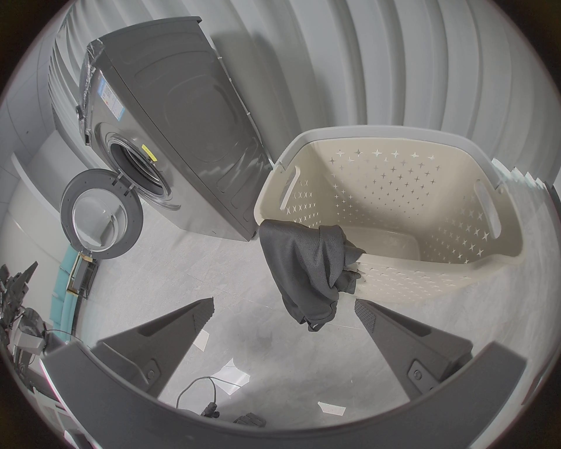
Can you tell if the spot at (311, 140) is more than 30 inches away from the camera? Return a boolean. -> false
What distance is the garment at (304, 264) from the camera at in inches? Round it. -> 7 inches
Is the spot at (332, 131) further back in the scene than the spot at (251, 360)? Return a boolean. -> false
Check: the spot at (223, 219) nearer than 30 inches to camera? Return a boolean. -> true
